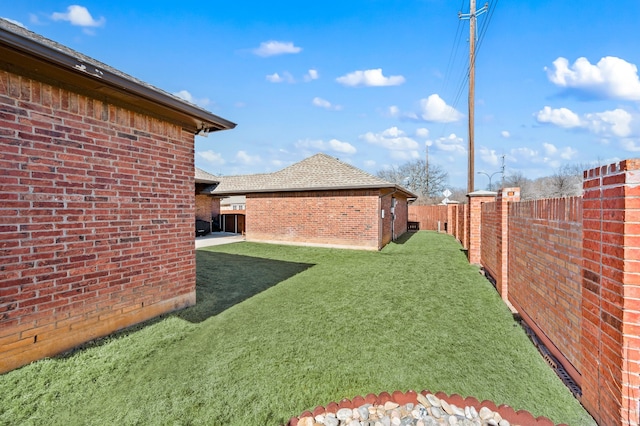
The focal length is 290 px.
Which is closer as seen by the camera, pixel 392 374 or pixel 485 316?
pixel 392 374

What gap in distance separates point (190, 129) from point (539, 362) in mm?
5982

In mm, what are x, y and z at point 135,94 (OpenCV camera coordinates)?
(-2482, -1594, 3930)

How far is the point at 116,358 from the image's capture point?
3.38 meters

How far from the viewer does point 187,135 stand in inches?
200

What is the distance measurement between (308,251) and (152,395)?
8.87 m

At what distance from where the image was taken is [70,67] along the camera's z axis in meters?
3.14

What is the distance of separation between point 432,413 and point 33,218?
442cm

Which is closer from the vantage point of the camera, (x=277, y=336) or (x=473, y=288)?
(x=277, y=336)

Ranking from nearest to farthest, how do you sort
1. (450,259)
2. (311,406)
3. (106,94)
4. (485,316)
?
(311,406) < (106,94) < (485,316) < (450,259)

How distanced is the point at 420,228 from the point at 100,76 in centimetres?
2452

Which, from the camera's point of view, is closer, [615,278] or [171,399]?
[615,278]

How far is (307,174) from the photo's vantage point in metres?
14.5

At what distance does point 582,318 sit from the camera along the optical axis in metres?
2.47

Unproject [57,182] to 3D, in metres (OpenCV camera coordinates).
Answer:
(-3.05, -0.35, 3.40)

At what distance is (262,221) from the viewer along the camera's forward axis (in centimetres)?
1466

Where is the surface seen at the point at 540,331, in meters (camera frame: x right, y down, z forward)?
(2.76, 1.48, 3.66)

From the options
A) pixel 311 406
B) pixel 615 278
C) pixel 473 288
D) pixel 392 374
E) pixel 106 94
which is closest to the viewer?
pixel 615 278

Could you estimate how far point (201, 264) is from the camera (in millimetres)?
8656

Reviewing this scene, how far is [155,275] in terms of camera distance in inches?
178

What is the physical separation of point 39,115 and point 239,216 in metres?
17.0

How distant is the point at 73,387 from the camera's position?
2.87 metres

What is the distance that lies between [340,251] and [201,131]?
7559mm
